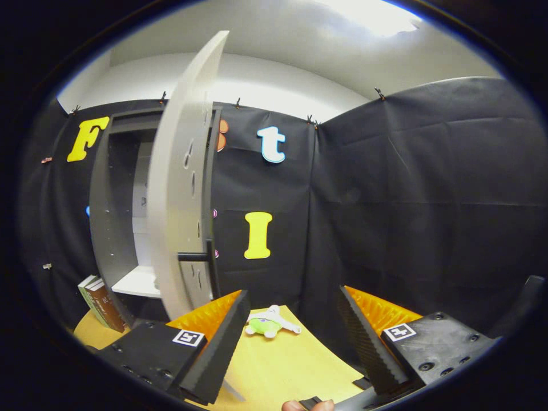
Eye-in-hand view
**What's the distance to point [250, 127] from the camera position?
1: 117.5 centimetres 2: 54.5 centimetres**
1

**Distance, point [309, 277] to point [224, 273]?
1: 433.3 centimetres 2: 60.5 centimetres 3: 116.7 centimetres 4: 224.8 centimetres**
2

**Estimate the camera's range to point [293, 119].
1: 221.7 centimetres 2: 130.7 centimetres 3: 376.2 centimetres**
2

